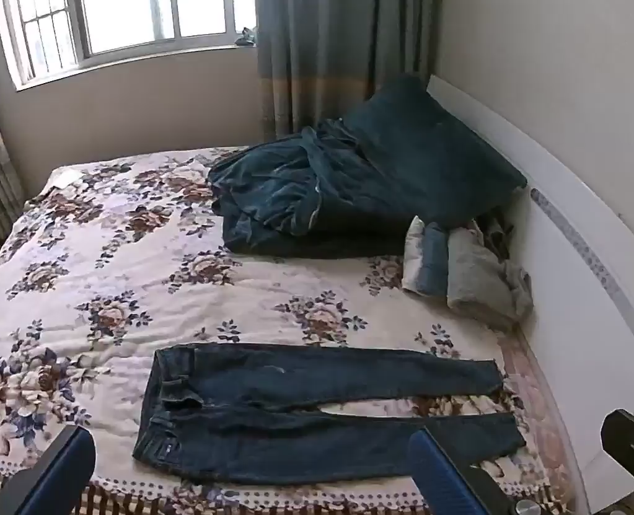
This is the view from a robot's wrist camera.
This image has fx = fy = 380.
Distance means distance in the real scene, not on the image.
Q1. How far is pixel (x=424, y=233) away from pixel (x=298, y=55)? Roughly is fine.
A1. 1.1 m

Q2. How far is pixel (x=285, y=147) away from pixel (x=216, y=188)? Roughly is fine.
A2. 0.3 m

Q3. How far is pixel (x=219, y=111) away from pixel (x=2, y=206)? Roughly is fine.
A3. 1.5 m

